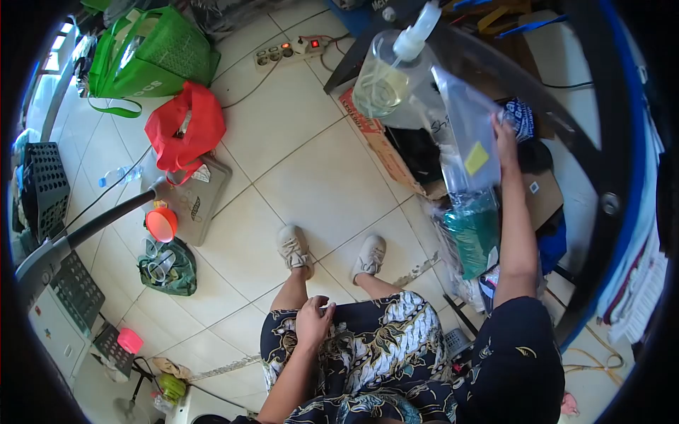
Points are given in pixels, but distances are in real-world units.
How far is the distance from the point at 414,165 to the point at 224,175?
62.5cm

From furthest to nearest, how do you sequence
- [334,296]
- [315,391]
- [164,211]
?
[334,296]
[164,211]
[315,391]

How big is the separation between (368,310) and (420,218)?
51.2 cm

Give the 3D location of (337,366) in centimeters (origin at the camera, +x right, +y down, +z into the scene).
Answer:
(-0.9, 35.4, 37.1)

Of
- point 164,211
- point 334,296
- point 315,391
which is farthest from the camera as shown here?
point 334,296

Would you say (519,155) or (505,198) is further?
(519,155)

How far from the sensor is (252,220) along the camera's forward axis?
760mm

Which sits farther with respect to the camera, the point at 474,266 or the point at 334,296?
the point at 334,296

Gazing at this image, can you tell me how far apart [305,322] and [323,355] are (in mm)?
100

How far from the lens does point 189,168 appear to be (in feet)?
1.92

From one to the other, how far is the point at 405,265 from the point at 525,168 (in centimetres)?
68.3

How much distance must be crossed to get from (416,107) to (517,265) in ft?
1.55

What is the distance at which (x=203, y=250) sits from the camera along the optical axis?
762mm

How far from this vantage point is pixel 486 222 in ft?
1.75

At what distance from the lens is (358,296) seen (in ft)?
3.03

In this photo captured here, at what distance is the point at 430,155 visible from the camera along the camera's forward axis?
0.60 meters

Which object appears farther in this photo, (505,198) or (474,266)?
(474,266)

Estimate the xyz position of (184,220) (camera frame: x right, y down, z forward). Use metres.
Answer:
(-0.589, 0.068, 0.659)

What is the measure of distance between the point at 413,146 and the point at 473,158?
290mm

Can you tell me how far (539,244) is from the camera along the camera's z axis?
514mm

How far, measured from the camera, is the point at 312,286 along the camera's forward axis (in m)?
0.98

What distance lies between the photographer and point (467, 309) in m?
0.90

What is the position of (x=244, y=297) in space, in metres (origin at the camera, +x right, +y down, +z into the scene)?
(-0.445, 0.432, 0.854)
